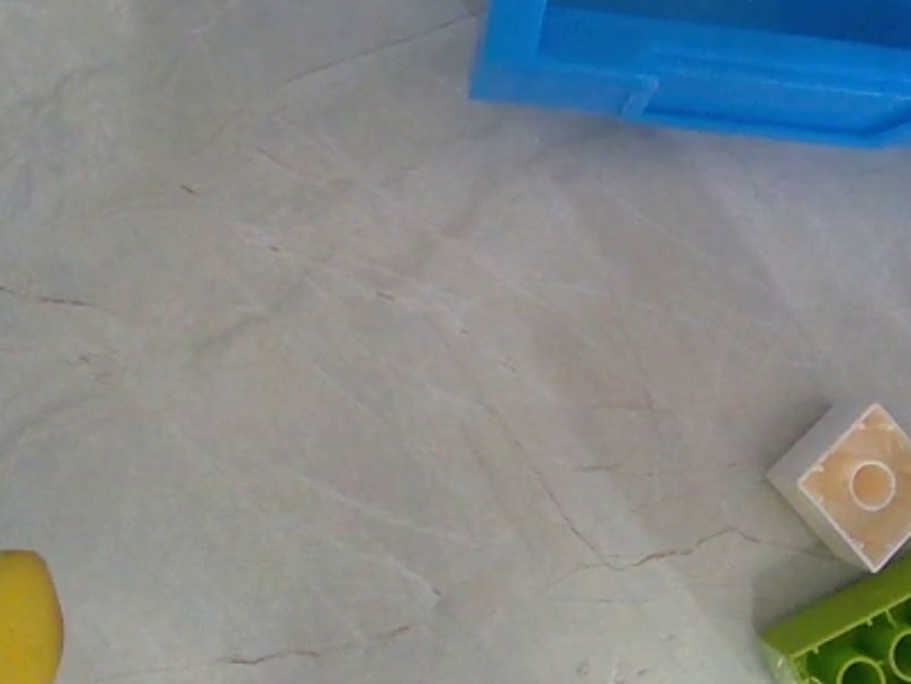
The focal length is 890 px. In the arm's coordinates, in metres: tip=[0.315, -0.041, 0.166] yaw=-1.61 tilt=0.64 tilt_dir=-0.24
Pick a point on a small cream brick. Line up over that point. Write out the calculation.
Small cream brick: at (862, 485)
Spot straight below the gripper: (418, 492)
Offset right in the image ≈ 0.115 m
Offset up in the image ≈ 0.001 m
Image right, in the arm's axes = (cos(yaw), sin(yaw)) = (cos(-1.61), sin(-1.61)) = (-0.039, -0.999)
Image up, in the arm's axes = (-sin(yaw), cos(yaw)) = (0.999, -0.039)
Move = offset right · image right + offset up · image up = 0.115 · (-0.039, -0.999) + 0.001 · (0.999, -0.039) = (-0.003, -0.115) m
Goal = tip + move = (0.315, -0.041) + (-0.003, -0.115) = (0.312, -0.156) m
Distance to move = √((-0.003)² + (-0.115)²) = 0.115 m
Lined up to begin with (within 0.02 m)? 0.115 ≥ 0.02, so no
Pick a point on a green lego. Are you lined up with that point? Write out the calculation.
Green lego: at (857, 662)
Spot straight below the gripper: (418, 492)
Offset right in the image ≈ 0.111 m
Offset up in the image ≈ -0.044 m
Image right, in the arm's axes = (cos(yaw), sin(yaw)) = (cos(-1.61), sin(-1.61)) = (-0.039, -0.999)
Image up, in the arm's axes = (-sin(yaw), cos(yaw)) = (0.999, -0.039)
Move = offset right · image right + offset up · image up = 0.111 · (-0.039, -0.999) + (-0.044) · (0.999, -0.039) = (-0.048, -0.109) m
Goal = tip + move = (0.315, -0.041) + (-0.048, -0.109) = (0.267, -0.150) m
Distance to move = √((-0.048)² + (-0.109)²) = 0.119 m
Lined up (within 0.02 m)? 0.119 ≥ 0.02, so no
